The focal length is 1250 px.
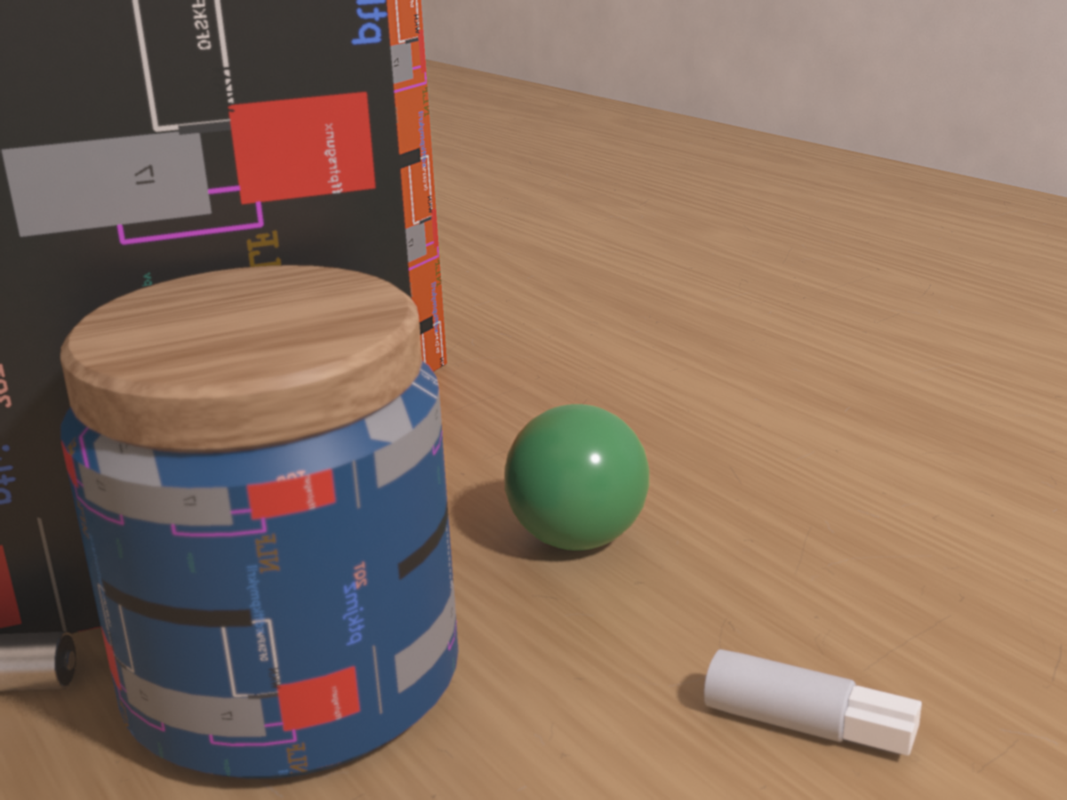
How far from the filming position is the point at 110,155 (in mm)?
296

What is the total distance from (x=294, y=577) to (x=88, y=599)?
0.354 ft

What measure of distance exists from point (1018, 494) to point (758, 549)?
9.0 cm

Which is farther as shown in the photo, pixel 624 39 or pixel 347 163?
pixel 624 39

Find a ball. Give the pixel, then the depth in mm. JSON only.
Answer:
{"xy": [576, 476], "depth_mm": 346}

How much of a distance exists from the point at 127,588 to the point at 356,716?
0.188ft

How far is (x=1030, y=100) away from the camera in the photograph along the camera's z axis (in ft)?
2.28

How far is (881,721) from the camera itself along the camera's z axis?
0.919 ft

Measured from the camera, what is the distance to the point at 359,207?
321 mm

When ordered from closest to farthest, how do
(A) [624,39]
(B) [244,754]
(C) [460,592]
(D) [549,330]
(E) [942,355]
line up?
(B) [244,754] → (C) [460,592] → (E) [942,355] → (D) [549,330] → (A) [624,39]

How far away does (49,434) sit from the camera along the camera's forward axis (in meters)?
0.32

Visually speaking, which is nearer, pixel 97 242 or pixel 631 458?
pixel 97 242

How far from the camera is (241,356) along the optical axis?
0.840 ft

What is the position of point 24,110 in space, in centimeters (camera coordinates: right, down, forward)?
(-11.7, -6.6, 28.6)

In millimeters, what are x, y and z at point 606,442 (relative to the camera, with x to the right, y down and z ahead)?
(21, 12, 350)

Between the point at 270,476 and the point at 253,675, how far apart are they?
0.154ft

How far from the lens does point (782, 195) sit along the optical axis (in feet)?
2.35

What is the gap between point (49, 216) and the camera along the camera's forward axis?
0.30 metres
